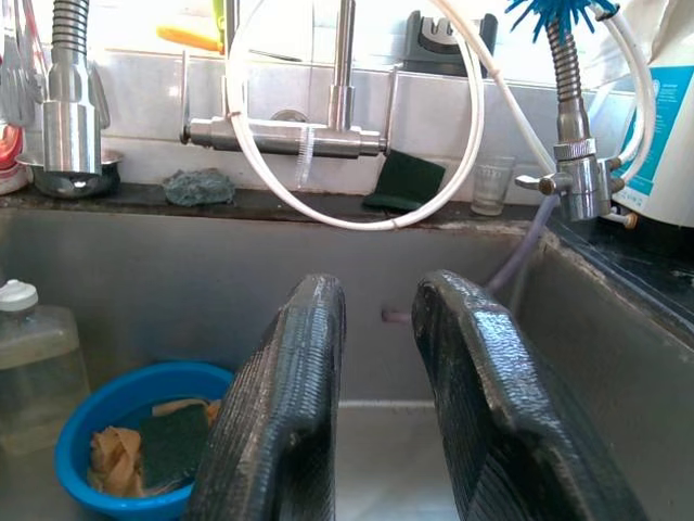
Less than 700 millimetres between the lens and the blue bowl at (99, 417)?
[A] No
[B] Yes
[B] Yes
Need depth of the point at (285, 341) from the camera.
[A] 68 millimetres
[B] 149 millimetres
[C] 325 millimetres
[A] 68 millimetres
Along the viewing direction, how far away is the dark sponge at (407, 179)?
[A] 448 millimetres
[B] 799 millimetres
[A] 448 millimetres
